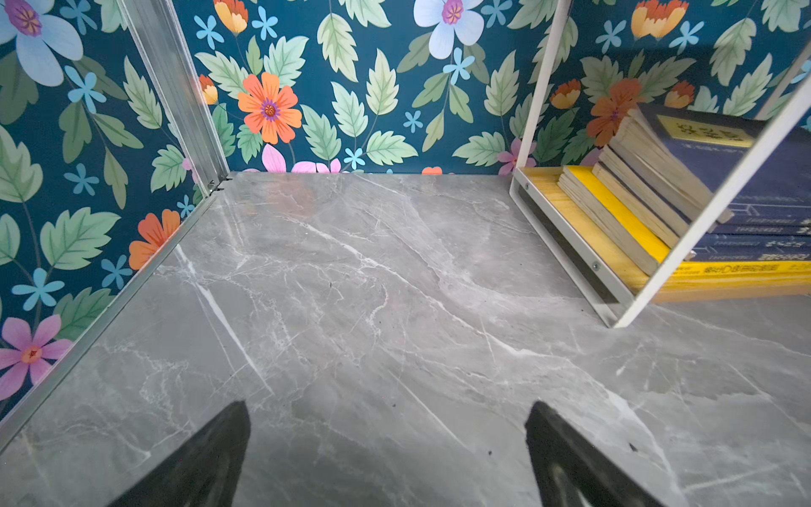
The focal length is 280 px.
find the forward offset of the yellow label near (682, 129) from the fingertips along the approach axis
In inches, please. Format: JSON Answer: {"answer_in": 8.0}
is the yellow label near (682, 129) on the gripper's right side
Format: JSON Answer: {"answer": true}
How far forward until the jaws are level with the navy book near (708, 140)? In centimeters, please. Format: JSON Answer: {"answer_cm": 19.2}
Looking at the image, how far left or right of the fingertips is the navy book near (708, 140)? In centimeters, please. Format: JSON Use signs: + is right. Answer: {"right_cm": 27.5}
